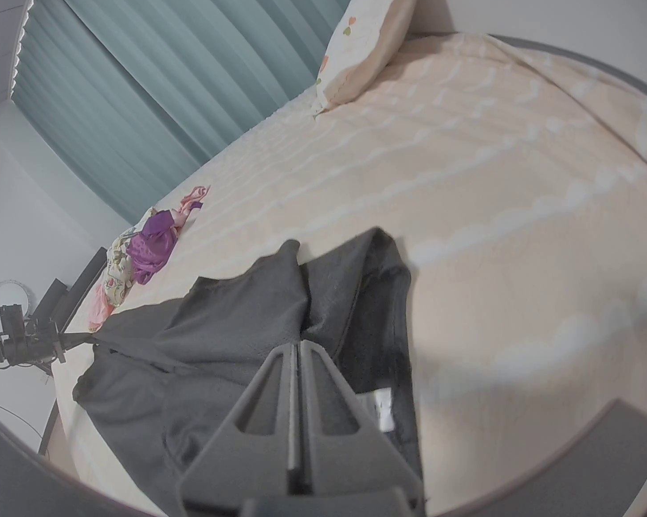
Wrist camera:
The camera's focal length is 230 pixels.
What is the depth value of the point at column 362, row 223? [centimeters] 19.5 centimeters.
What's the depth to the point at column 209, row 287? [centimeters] 21.4 centimeters.
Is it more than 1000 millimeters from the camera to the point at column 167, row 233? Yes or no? No.
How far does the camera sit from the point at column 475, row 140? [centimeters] 17.7 centimeters.
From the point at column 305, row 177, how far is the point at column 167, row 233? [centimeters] 37.2 centimeters.
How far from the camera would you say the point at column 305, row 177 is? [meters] 0.304 meters.
